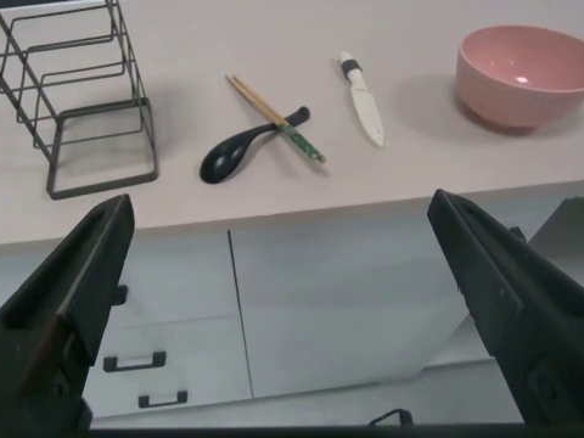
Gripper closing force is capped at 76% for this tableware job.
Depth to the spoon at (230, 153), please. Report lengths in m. Depth: 0.403 m.
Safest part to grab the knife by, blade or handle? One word Handle
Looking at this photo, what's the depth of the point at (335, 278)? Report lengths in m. Around 0.531 m.
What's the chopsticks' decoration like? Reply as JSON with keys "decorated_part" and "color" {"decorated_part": "one end", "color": "green"}
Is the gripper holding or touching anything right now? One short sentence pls No, the gripper is open and not holding or touching anything.
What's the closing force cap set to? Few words 76% closing force
